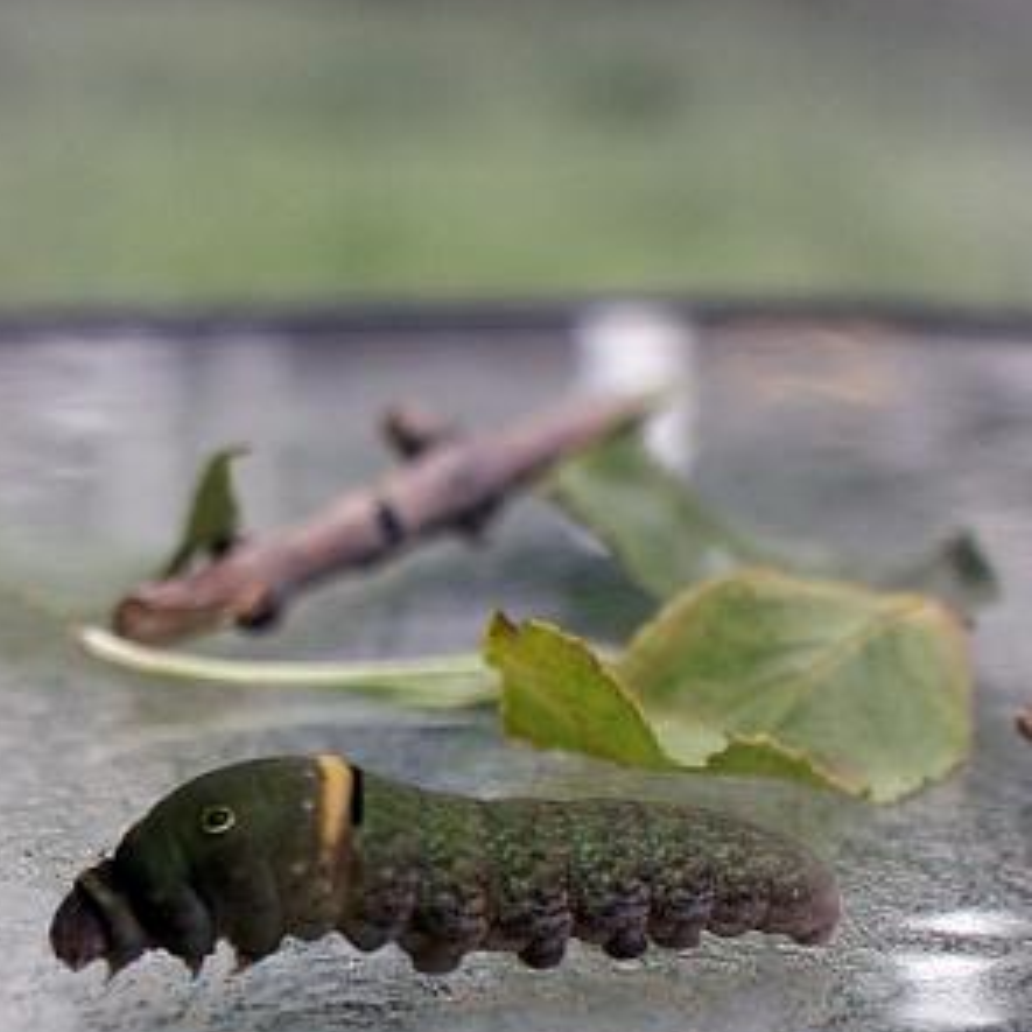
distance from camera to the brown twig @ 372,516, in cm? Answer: around 33.6 centimetres
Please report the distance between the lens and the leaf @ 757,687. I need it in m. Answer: around 0.297 metres
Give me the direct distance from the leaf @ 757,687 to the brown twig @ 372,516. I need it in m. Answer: around 0.049 metres
